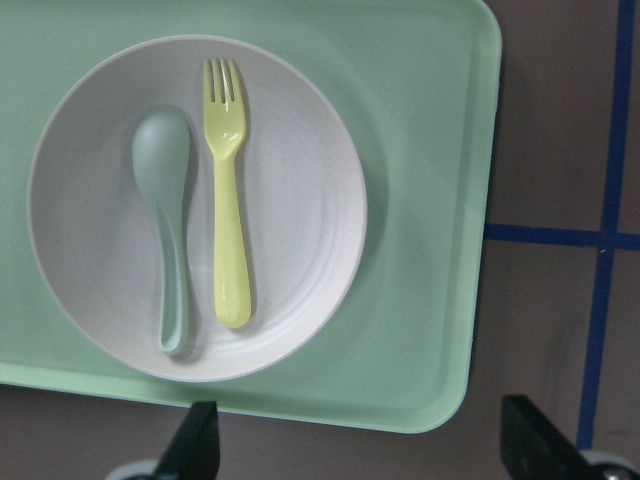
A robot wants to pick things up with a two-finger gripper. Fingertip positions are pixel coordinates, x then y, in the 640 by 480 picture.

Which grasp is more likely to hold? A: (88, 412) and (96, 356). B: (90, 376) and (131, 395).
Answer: A

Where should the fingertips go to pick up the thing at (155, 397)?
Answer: [[109, 408], [112, 363]]

